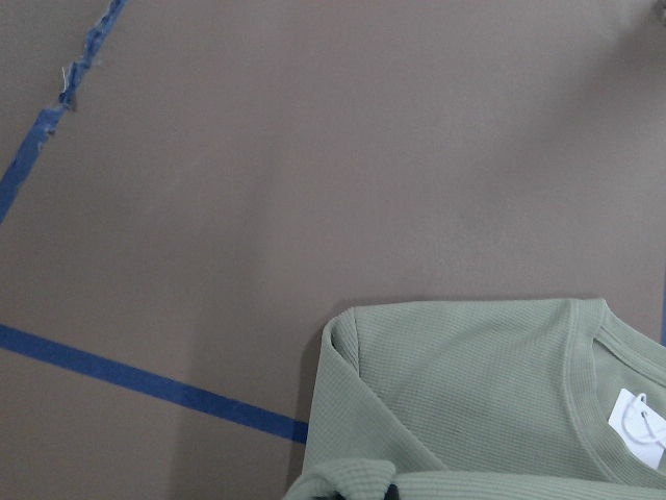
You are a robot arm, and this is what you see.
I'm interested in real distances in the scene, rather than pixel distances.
Prompt: Work out how far the spot at column 224, row 63 is from the spot at column 646, row 252.
Response: 12.0 inches

Prompt: Camera-to-spot at column 634, row 166 range?
Response: 13.7 inches

Prompt: The spot at column 306, row 146 closer than 6.7 inches to the lens? Answer yes or no.
Response: no

Prompt: Depth of the spot at column 26, row 57 from the viewer?
Response: 10.2 inches

Prompt: Which object, the spot at column 224, row 63 or the spot at column 646, row 252, has more distance to the camera?
Response: the spot at column 646, row 252

Prompt: What's the depth to the spot at column 369, row 73?
Response: 12.2 inches

